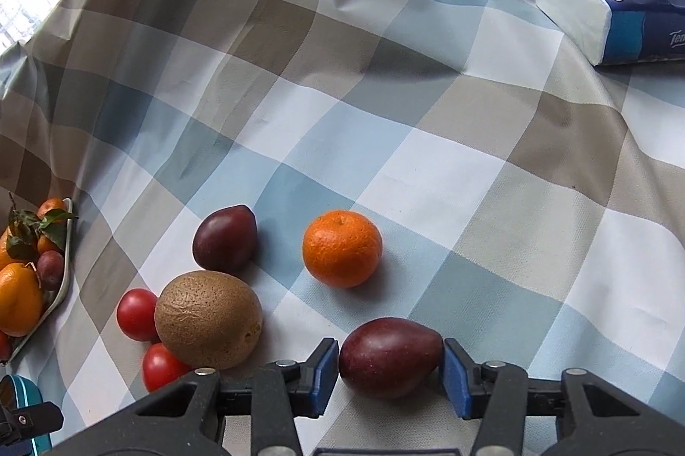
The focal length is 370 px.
- Is the mandarin @ (342, 249) small enough across to fit a 2.9 in opening?
1) Yes 2) No
- 1) Yes
- Camera-wise, the dark red plum @ (390, 357) or the tissue pack @ (631, 5), which is closer?
1) the dark red plum 2) the tissue pack
- 1) the dark red plum
